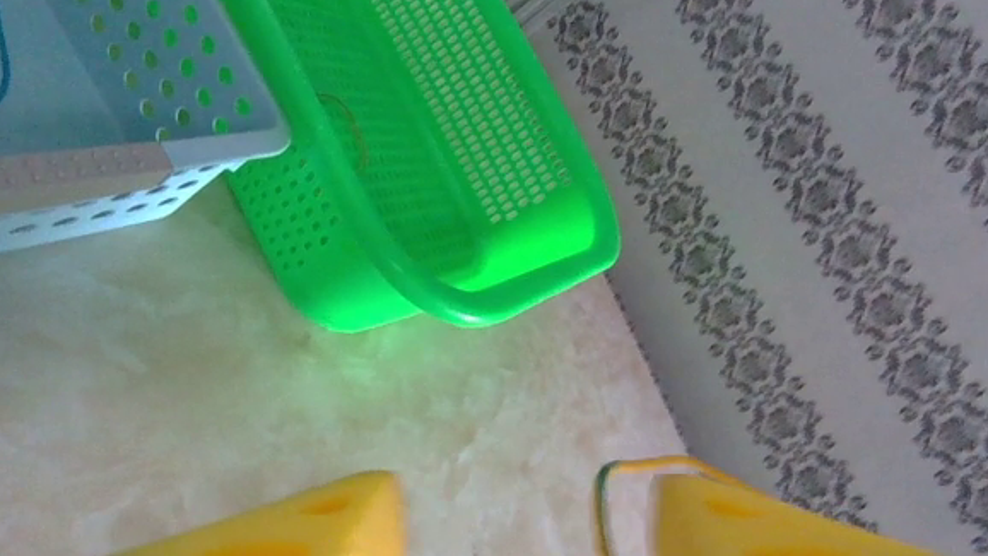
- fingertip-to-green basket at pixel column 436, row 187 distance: 40.8 cm
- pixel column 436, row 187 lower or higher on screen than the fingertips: higher
